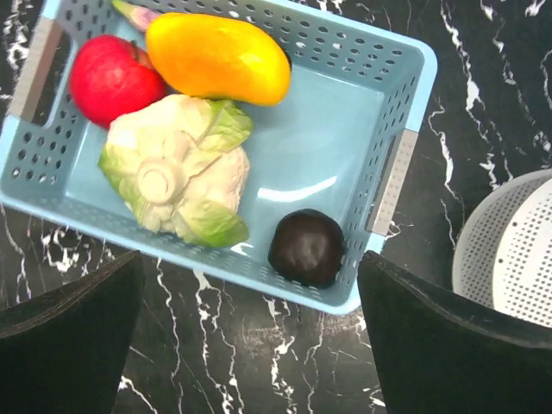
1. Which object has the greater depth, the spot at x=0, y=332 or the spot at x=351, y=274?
The spot at x=351, y=274
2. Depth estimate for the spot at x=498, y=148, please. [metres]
Roughly 0.362 metres
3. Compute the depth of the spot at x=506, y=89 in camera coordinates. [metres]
Roughly 0.364 metres
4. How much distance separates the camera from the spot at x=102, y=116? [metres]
Roughly 0.295 metres
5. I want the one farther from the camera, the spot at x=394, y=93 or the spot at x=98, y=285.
The spot at x=394, y=93
